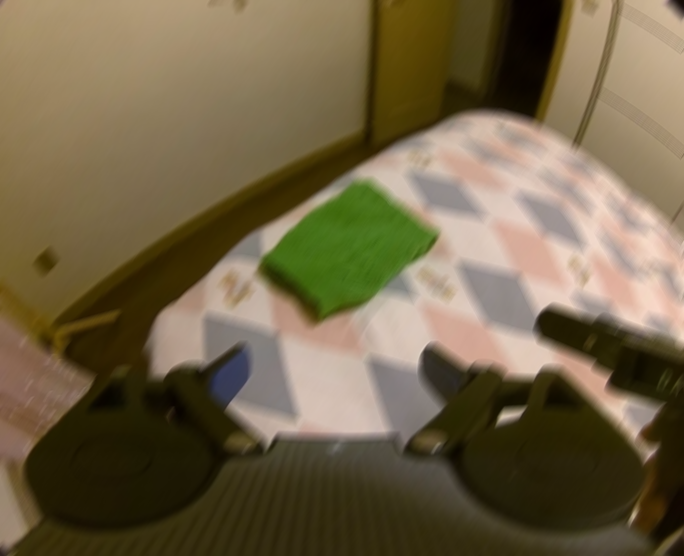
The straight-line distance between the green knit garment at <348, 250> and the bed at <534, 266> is forty centimetres.
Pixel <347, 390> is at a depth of forty-two centimetres.
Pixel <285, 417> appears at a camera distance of thirty-eight centimetres.
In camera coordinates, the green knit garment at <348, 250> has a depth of fifty-three centimetres.
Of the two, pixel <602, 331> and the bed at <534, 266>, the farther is the bed at <534, 266>.
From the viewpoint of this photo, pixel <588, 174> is eighty-five centimetres away.
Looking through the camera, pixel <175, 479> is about four centimetres away.
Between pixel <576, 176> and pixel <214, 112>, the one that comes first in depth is pixel <576, 176>.
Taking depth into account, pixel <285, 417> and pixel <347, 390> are ten centimetres apart.
